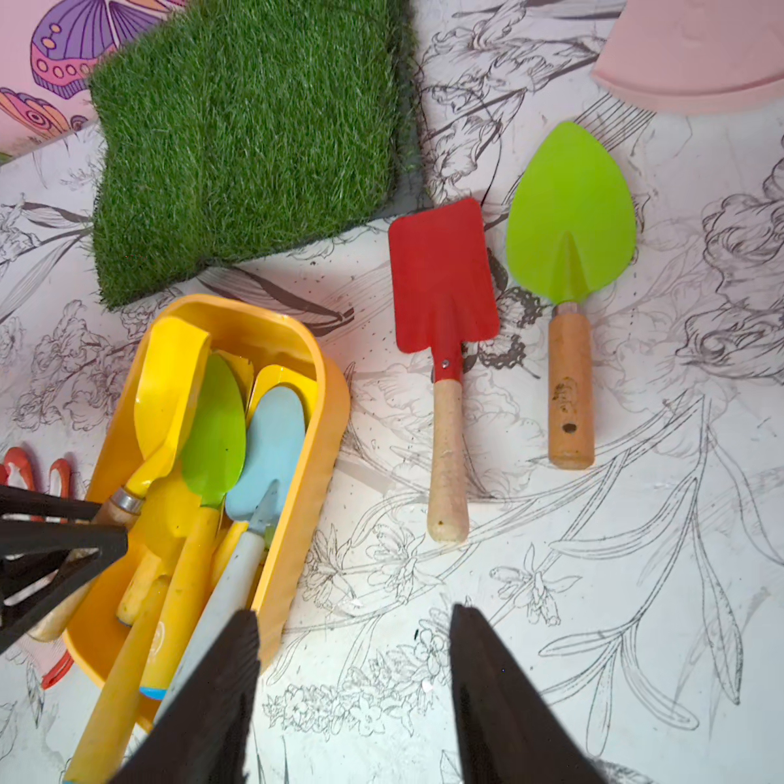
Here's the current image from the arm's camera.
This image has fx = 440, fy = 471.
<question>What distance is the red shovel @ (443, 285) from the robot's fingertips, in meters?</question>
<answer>0.235 meters</answer>
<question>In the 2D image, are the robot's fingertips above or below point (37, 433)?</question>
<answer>below</answer>
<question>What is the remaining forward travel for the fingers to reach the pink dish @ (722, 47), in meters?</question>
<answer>0.252 meters</answer>
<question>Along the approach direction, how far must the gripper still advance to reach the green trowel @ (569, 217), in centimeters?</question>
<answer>22.2 centimeters</answer>
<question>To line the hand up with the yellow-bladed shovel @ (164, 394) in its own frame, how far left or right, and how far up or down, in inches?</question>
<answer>left: 4.9 inches, down: 1.8 inches</answer>
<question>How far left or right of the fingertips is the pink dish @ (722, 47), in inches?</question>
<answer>right: 8.4 inches</answer>
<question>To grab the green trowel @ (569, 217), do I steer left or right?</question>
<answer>right</answer>
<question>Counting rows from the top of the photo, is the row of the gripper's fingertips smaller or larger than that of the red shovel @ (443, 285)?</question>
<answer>larger</answer>
